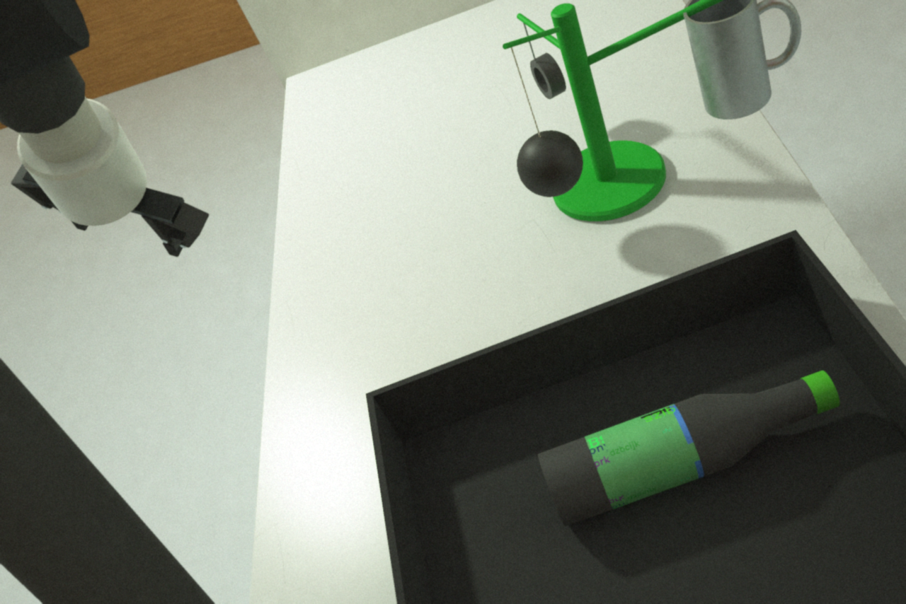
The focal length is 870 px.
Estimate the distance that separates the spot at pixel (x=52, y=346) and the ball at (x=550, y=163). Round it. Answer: Around 222 centimeters.
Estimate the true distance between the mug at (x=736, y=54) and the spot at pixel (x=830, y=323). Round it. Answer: Around 27 centimeters.
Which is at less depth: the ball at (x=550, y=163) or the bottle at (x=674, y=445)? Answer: The bottle.
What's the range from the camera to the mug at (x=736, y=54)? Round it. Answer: Around 82 centimeters.
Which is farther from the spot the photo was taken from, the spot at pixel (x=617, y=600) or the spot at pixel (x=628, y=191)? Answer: The spot at pixel (x=628, y=191).
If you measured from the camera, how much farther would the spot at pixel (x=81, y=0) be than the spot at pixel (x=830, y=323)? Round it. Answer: Around 279 centimeters.
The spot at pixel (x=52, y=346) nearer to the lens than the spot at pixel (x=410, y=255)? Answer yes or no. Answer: No.
